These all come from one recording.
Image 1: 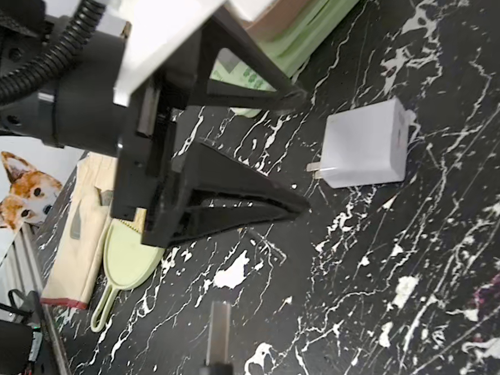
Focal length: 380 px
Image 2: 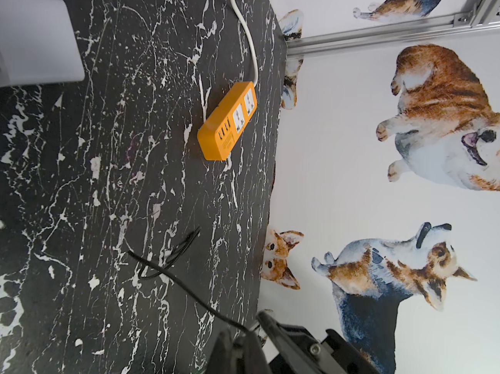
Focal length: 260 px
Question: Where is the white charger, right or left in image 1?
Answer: right

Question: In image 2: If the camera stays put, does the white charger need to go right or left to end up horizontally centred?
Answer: right

